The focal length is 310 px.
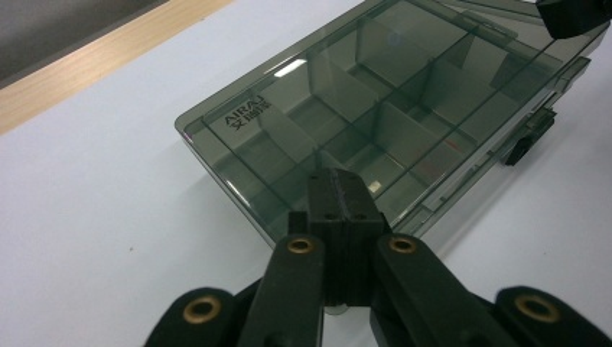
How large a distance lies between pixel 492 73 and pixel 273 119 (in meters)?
0.147

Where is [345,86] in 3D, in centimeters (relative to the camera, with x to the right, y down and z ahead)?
(2.5, -5.5, 19.7)

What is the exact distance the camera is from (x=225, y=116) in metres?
0.191

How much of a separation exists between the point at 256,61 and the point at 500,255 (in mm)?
227

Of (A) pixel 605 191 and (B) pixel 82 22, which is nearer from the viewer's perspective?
(A) pixel 605 191

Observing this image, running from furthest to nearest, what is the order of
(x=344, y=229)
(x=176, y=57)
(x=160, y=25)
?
(x=160, y=25)
(x=176, y=57)
(x=344, y=229)

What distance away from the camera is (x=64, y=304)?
0.584 ft

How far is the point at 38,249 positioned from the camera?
196 mm

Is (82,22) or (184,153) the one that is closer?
(184,153)

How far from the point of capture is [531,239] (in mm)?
175

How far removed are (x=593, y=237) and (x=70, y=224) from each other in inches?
12.44

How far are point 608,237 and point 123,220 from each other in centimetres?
28.7

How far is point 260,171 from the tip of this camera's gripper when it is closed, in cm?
6.1

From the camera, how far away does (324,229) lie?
7.9cm

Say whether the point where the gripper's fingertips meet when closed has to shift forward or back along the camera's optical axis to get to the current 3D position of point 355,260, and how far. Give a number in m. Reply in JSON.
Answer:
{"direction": "back", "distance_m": 0.034}

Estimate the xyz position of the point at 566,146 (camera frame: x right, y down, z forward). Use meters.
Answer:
(0.170, -0.018, 0.203)

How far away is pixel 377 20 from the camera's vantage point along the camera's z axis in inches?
9.00

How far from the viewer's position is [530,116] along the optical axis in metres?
0.169

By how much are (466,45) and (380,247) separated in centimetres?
19.8

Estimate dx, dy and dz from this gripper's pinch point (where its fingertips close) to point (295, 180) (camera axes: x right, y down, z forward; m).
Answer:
(-0.015, -0.004, 0.046)

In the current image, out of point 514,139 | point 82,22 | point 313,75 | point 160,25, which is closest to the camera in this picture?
point 514,139

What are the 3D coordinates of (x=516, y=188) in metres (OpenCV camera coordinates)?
(0.129, 0.009, 0.191)

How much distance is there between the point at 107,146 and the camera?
0.234 m

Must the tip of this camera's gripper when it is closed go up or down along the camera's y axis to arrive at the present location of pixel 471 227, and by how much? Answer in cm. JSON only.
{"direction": "down", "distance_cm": 2.4}

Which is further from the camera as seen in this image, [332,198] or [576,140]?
[576,140]

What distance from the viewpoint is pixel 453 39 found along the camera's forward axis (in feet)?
0.681

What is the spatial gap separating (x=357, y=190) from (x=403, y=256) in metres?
0.034
